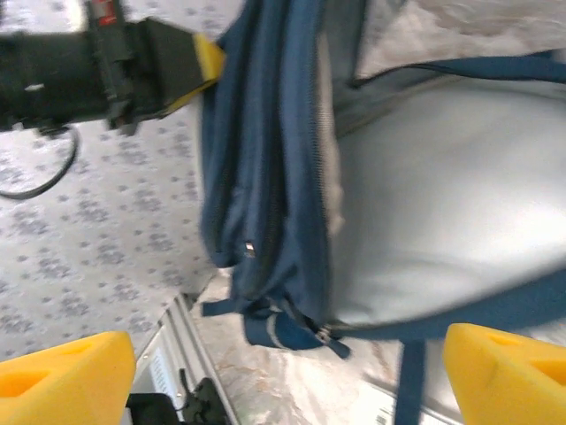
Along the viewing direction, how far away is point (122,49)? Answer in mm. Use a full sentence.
Point (122,49) is at a depth of 211 mm.

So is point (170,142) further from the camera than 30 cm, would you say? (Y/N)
Y

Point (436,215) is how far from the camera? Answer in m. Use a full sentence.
The camera is separated from point (436,215) by 0.325 m.

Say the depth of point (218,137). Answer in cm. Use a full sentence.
In camera coordinates, point (218,137) has a depth of 26.1 cm.

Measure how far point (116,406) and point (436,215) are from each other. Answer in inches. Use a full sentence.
The distance separating point (116,406) and point (436,215) is roughly 12.1 in.

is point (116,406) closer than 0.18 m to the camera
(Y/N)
Y

